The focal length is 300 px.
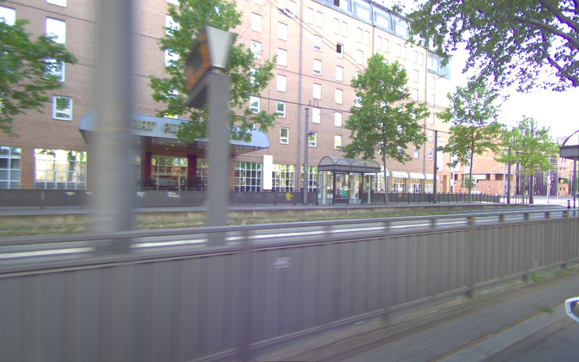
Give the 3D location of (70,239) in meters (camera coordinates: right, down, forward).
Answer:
(-5.52, 1.35, 7.40)

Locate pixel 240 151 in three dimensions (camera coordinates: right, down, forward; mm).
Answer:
(-5181, -3109, 30215)

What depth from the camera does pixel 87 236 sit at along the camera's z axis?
7.96 meters

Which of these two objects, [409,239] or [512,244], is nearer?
[512,244]

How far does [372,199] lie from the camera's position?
23.2 meters

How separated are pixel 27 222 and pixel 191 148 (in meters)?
18.1

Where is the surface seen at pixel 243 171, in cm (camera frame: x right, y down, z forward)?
(-497, -113, 3067)

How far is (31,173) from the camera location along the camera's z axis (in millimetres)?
21709

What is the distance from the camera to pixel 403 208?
19874mm

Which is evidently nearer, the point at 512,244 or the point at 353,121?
the point at 512,244

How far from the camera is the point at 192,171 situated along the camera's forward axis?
27.7m

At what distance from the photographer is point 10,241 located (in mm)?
7120

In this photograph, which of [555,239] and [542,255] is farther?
[555,239]

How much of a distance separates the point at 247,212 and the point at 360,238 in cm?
844

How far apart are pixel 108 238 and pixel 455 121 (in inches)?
1222

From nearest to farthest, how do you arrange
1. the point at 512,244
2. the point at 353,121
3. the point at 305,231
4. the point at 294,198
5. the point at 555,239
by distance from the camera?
1. the point at 512,244
2. the point at 555,239
3. the point at 305,231
4. the point at 294,198
5. the point at 353,121

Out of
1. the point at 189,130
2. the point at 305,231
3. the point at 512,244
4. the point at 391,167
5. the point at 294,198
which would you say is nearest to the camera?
the point at 512,244

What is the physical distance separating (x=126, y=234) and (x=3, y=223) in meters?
4.86

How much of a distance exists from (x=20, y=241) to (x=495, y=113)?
33.7 metres

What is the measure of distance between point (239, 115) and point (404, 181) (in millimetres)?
33517

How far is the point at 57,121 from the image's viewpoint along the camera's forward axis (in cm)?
2247

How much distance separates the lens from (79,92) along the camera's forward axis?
1702 mm

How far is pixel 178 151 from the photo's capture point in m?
27.1
